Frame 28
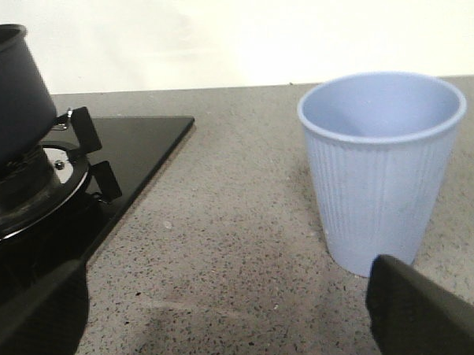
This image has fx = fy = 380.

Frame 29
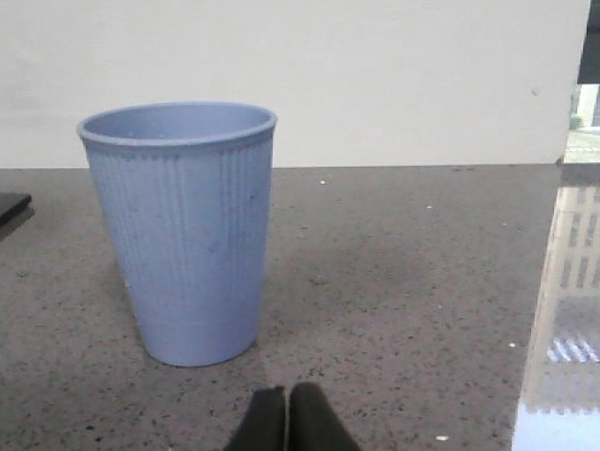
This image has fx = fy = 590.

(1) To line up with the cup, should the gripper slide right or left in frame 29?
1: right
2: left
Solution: 2: left
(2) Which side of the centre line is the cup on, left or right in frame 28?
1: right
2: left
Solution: 1: right
